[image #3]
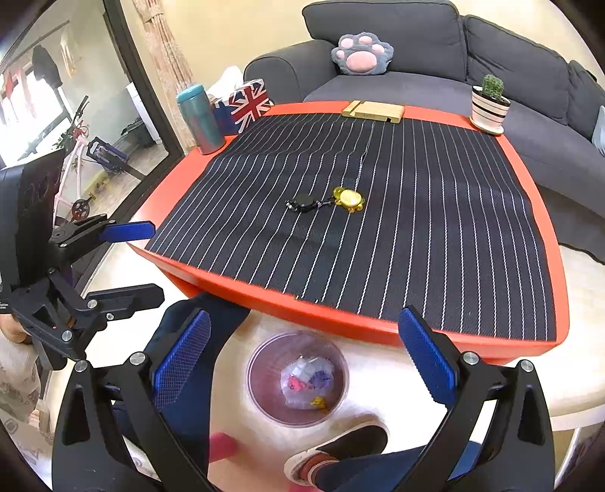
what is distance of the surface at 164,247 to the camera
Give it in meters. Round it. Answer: 0.31m
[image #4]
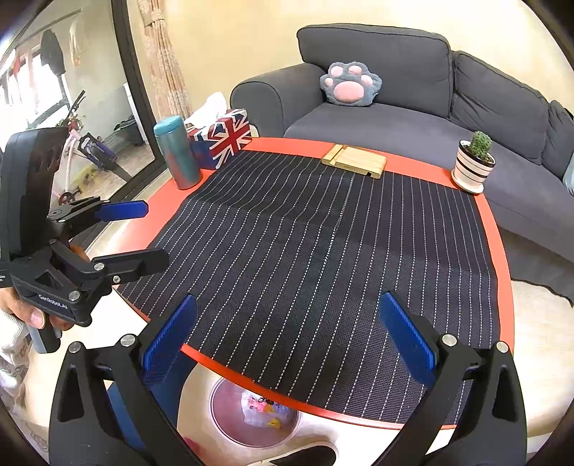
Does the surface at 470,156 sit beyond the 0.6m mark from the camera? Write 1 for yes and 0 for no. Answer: 0
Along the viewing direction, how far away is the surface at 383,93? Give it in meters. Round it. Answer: 0.83m
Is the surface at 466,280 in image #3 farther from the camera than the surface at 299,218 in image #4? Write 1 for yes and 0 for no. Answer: 0
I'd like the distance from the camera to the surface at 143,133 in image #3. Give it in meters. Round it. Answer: 1.97m
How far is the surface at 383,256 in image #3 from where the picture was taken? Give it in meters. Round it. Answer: 0.23m
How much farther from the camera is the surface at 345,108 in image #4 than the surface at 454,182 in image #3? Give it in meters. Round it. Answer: 0.56m
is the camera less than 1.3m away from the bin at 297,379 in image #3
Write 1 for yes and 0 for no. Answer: 1
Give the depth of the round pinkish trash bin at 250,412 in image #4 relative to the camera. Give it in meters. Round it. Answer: 0.47m
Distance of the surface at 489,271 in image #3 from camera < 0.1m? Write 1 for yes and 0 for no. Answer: 0
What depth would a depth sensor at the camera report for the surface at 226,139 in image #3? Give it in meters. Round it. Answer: 0.49m
